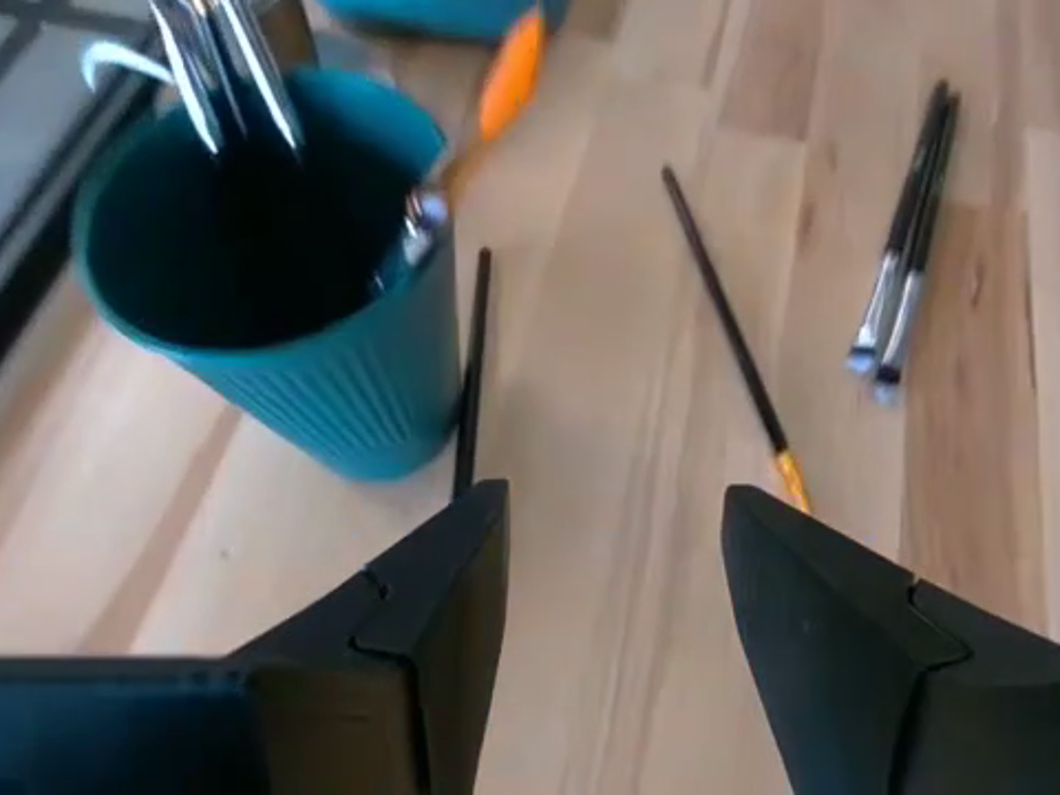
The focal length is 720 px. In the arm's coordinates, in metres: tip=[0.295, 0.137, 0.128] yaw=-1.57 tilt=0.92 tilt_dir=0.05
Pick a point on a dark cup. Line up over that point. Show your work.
Dark cup: at (279, 299)
Spot straight below the gripper: (621, 684)
Offset right in the picture ≈ -0.092 m
Offset up in the picture ≈ 0.091 m
Picture right, in the arm's axes = (cos(yaw), sin(yaw)) = (cos(-1.57), sin(-1.57)) = (0.001, -1.000)
Picture up, in the arm's axes = (-sin(yaw), cos(yaw)) = (1.000, 0.001)
Move = offset right × picture right + offset up × picture up = -0.092 × (0.001, -1.000) + 0.091 × (1.000, 0.001) = (0.091, 0.092) m
New position = tip + move = (0.295, 0.137) + (0.091, 0.092) = (0.386, 0.229) m
Distance to move = √(0.091² + 0.092²) = 0.129 m
Lined up before moving (within 0.02 m)? 0.129 ≥ 0.02, so no
